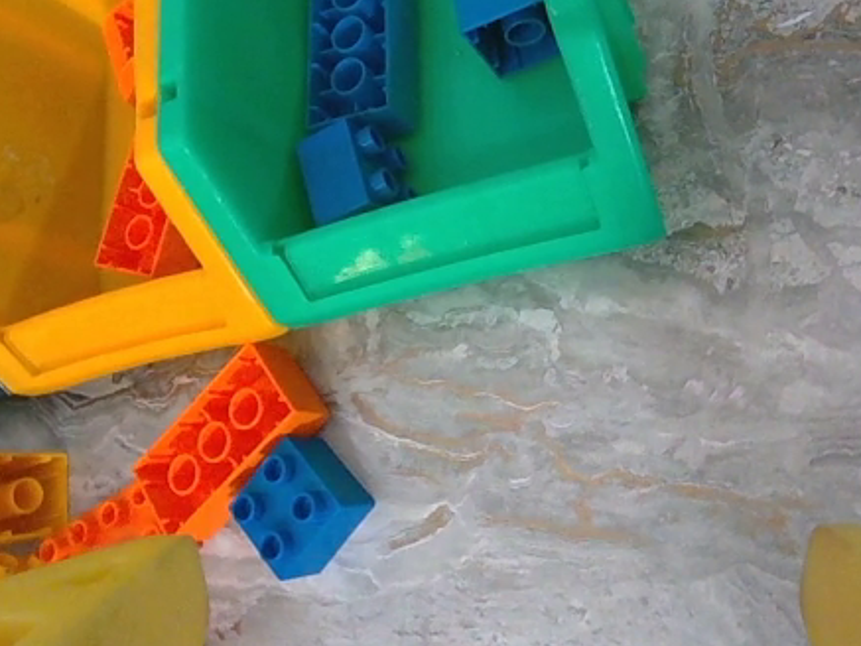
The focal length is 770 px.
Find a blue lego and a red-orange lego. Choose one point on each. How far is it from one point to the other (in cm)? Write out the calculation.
Blue lego: at (302, 503), depth ≈ 23.4 cm
Red-orange lego: at (263, 402), depth ≈ 25.1 cm
Difference across the image ≈ 3.3 cm
Depth difference = 25.1 − 23.4 = 1.7 cm
Straight-line distance = √(difference across the image² + depth difference²) = √(3.3² + 1.7²) = 3.7 cm
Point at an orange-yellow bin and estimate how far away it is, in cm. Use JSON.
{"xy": [16, 127], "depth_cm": 29.5}
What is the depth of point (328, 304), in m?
0.227
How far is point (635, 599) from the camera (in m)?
0.208
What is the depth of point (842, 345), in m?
0.201
